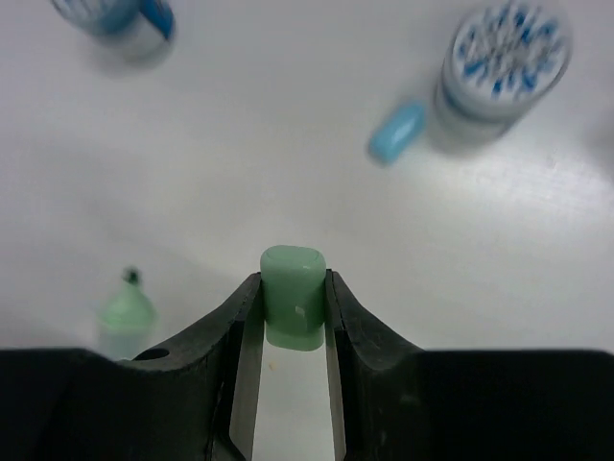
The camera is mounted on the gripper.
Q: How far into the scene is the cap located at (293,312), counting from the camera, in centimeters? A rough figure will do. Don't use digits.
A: Fourteen centimetres.
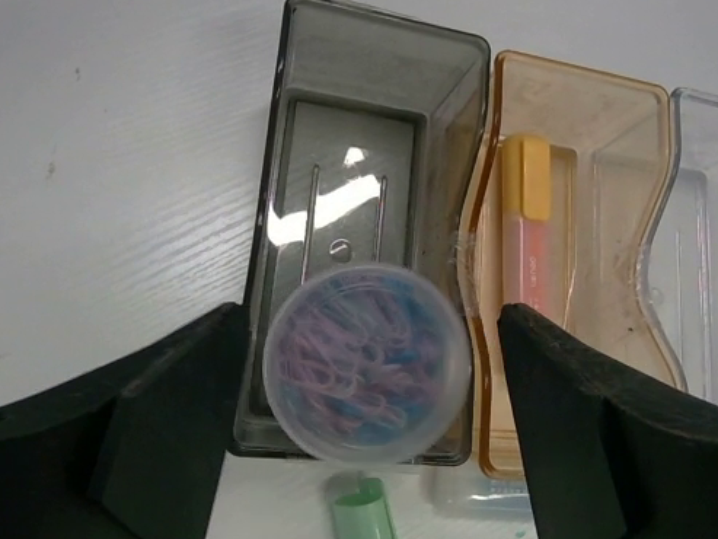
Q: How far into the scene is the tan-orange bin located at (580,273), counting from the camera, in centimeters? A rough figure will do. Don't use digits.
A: Twenty-six centimetres.
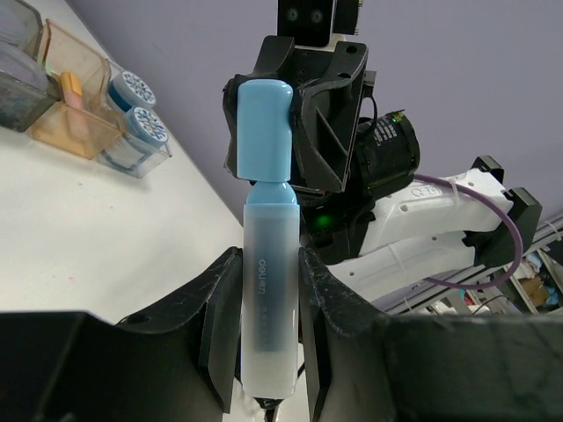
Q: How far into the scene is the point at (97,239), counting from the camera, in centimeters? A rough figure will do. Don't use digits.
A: Thirty-eight centimetres.
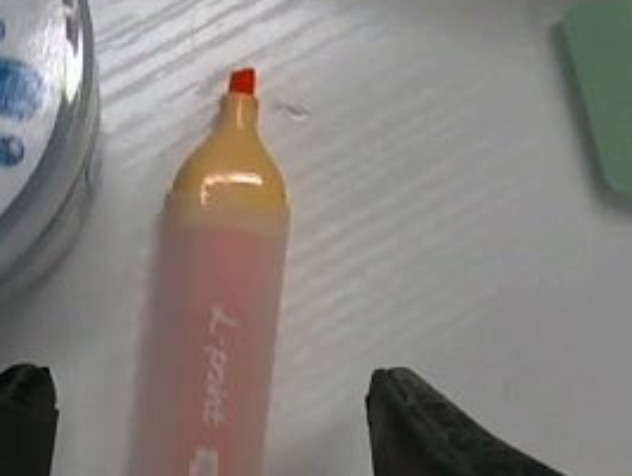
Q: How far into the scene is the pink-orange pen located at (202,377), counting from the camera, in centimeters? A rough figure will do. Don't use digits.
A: Seventeen centimetres.
